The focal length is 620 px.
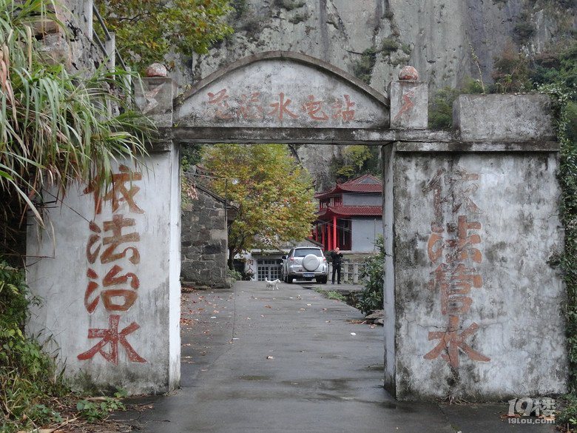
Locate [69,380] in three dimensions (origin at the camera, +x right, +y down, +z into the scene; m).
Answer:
(-2.13, 1.59, 6.00)

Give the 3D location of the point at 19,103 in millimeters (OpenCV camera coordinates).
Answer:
(-2149, -904, 4934)

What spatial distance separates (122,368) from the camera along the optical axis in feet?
19.9

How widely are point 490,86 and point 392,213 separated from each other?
4764cm

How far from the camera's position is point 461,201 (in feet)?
20.5

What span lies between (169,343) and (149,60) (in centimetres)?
818

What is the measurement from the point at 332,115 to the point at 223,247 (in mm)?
13863

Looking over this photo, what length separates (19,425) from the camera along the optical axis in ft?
15.6

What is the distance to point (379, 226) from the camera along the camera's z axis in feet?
151

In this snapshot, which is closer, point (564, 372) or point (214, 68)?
point (564, 372)

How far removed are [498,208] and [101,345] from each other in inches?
165

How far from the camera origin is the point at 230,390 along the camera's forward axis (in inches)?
256

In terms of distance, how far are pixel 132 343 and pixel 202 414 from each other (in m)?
1.09

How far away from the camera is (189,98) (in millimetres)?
6441

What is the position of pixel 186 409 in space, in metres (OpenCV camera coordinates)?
(-0.93, 1.77, 5.66)

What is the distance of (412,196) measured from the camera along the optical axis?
20.6 ft

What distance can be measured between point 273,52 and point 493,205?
2.74 m

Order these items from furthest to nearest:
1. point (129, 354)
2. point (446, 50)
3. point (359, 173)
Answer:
point (446, 50) > point (359, 173) > point (129, 354)

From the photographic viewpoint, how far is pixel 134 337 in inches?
240

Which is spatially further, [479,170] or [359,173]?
[359,173]

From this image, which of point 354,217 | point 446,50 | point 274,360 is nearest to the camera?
point 274,360

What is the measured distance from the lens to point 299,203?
2877cm

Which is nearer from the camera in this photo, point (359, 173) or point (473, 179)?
point (473, 179)
